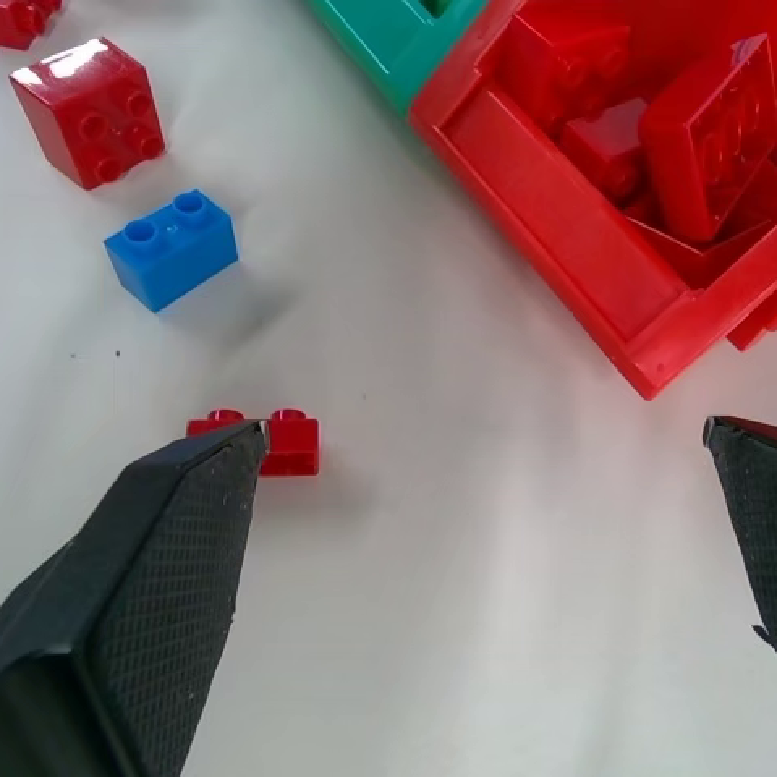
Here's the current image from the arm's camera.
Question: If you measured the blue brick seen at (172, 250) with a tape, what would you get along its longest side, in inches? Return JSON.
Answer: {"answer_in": 1.5}

